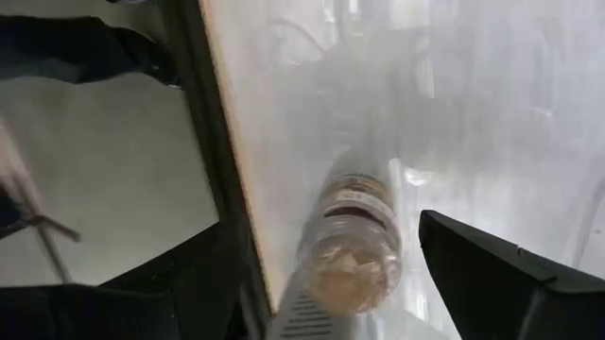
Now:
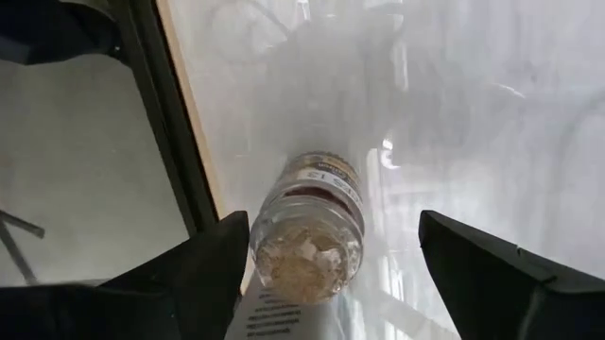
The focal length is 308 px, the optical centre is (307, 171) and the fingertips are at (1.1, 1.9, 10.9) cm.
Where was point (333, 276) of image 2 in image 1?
[375, 287]
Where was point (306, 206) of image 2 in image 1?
[346, 224]
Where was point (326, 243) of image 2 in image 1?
[366, 257]
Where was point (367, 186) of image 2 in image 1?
[399, 202]
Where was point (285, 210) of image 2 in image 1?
[327, 228]
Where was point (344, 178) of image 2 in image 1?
[378, 196]
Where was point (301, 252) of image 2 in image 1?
[343, 266]
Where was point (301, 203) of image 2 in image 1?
[342, 222]
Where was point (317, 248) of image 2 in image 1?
[358, 262]
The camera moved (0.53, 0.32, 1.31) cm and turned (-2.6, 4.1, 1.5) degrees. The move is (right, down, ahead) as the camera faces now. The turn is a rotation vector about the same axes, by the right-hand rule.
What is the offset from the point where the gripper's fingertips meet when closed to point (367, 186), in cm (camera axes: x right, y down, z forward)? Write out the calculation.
In image 1: (399, 202)
Lens distortion: small
With the camera's turn undone = (399, 202) rotated by (2.6, -4.1, -1.5) degrees = (376, 185)
Shift in x = 376 − 367 = 9 px, too small to triangulate
Depth ≈ 15.1 cm
Right of the camera = (x − centre x) × depth ÷ focal length = (367 − 307) × 15.1 ÷ 308 = 2.9 cm
Down from the camera = (y − centre y) × depth ÷ focal length = (186 − 171) × 15.1 ÷ 308 = 0.7 cm
Offset = (right, down, depth) − fingertips = (2.9, 0.7, 15.1) − (1.1, 1.9, 10.9) = (1.8, -1.2, 4.2) cm
Between the fingers? no
